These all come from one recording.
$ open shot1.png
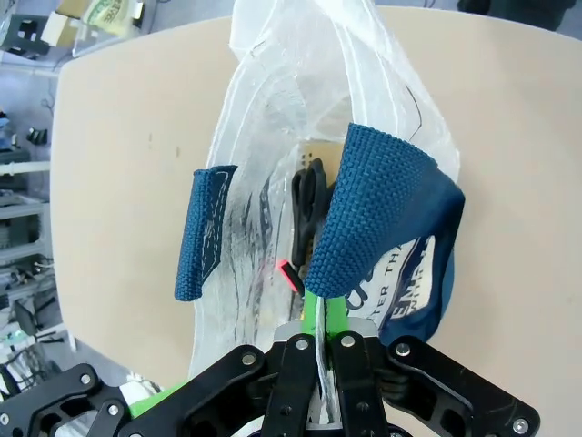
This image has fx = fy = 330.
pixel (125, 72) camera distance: 453 mm
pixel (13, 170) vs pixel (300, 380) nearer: Pixel (300, 380)
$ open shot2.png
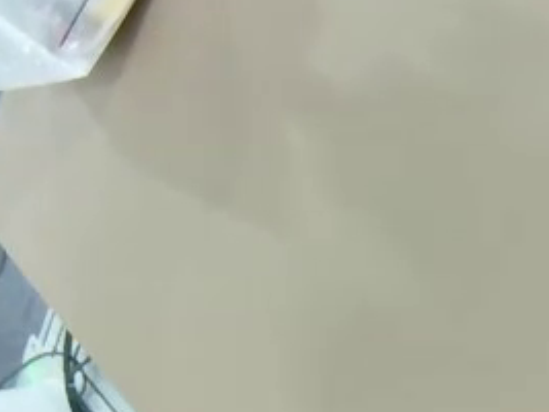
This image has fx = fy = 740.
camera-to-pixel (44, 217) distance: 795 mm
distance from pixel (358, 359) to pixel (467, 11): 251 mm
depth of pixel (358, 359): 505 mm
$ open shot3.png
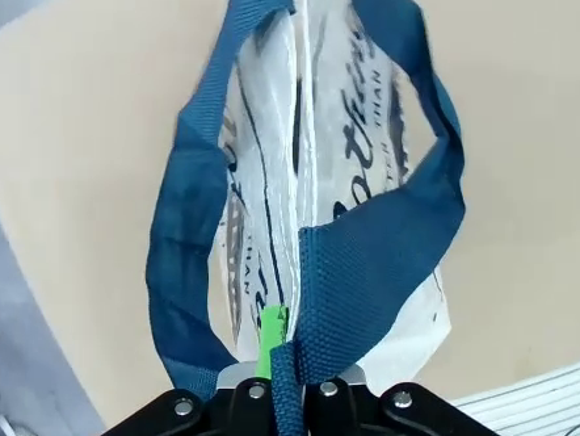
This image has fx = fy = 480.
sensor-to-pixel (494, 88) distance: 429 mm
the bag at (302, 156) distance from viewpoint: 135 mm
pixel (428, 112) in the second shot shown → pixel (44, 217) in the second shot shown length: 471 mm
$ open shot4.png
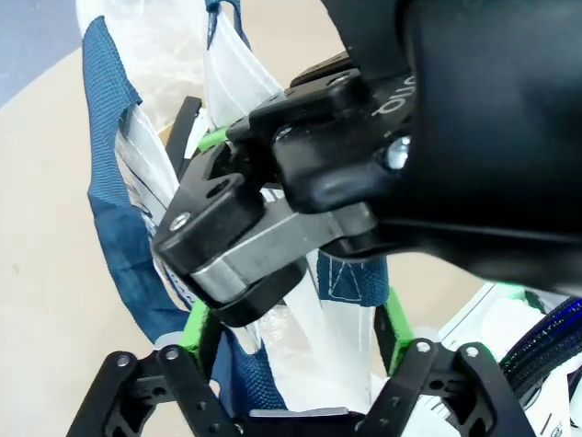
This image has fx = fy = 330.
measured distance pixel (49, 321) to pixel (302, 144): 412 mm
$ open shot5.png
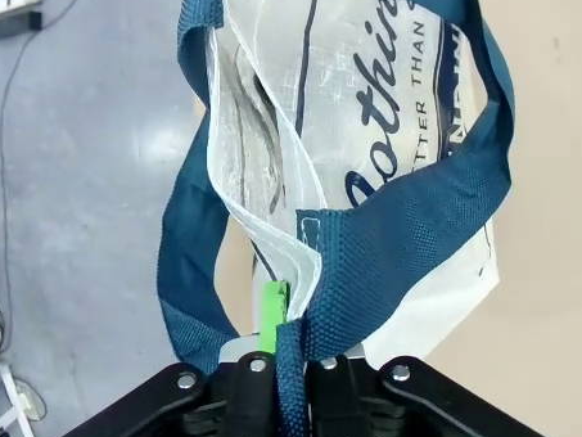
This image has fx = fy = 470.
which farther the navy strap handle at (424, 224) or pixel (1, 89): Pixel (1, 89)
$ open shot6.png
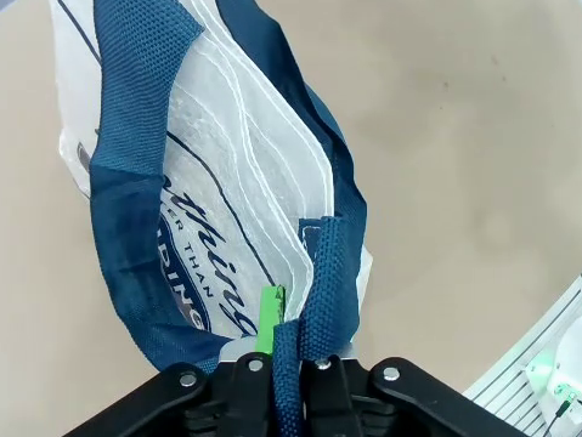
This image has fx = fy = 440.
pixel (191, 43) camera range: 108 mm
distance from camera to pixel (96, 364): 358 mm
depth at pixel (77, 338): 354 mm
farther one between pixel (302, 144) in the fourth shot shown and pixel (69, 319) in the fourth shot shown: Pixel (69, 319) in the fourth shot shown
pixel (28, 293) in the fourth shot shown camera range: 310 mm
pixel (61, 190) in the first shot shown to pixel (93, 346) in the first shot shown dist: 334 mm
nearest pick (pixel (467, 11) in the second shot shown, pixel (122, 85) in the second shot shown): Pixel (467, 11) in the second shot shown
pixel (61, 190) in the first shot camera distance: 546 mm
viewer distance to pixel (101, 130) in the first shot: 484 mm
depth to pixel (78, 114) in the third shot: 477 mm
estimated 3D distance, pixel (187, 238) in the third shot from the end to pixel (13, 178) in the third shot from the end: 408 mm
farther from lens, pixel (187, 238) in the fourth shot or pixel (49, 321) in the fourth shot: Pixel (49, 321) in the fourth shot
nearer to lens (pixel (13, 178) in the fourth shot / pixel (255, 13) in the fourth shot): Pixel (13, 178) in the fourth shot
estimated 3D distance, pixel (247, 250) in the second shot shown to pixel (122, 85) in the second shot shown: 245 mm
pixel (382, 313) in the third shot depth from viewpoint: 137 mm
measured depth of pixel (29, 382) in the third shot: 1771 mm
